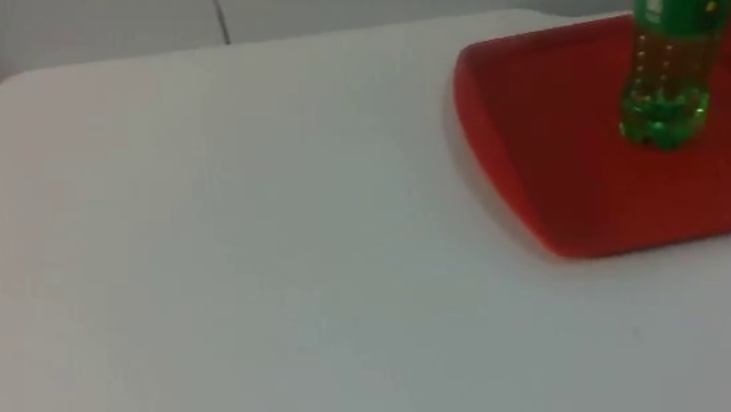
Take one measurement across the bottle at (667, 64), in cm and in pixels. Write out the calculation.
True size ~ 5.2 cm
Edge pixels: (632, 60), (710, 70)
Apparent size = sqrt((710 - 632)**2 + (70 - 60)**2) = 79 px
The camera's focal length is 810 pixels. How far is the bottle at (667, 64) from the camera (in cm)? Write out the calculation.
Depth = focal length * true size / apparent size = 810 * 5.2 / 79 = 53.3 cm
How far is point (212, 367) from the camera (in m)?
0.50
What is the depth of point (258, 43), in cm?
73.8
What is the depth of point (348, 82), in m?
0.69
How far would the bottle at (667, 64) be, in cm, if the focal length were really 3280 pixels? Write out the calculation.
Depth = focal length * true size / apparent size = 3280 * 5.2 / 79 = 215.9 cm
